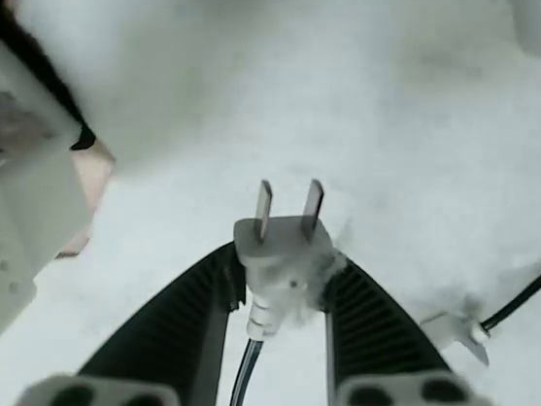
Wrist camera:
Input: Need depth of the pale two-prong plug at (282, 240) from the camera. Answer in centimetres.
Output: 12.5 centimetres
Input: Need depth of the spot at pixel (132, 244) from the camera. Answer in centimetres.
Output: 23.2 centimetres
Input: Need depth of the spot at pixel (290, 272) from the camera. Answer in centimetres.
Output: 12.0 centimetres
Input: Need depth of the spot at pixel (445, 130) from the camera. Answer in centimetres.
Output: 18.4 centimetres
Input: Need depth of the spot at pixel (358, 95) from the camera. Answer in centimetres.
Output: 18.0 centimetres
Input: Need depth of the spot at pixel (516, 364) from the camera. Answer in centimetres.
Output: 24.8 centimetres
